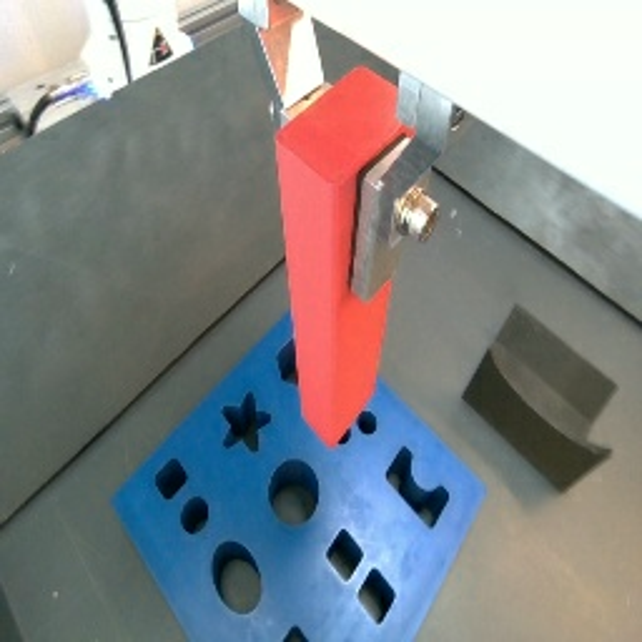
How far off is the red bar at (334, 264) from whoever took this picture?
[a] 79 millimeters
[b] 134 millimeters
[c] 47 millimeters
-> b
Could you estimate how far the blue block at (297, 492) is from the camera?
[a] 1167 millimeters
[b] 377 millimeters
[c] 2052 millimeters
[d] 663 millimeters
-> b
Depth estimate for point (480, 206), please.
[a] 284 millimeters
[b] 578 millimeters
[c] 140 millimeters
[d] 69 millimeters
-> b
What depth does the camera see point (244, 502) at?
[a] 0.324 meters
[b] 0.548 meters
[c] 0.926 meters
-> a
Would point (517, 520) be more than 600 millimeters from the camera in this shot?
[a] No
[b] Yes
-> a
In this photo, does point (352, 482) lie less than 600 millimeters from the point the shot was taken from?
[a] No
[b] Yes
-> b
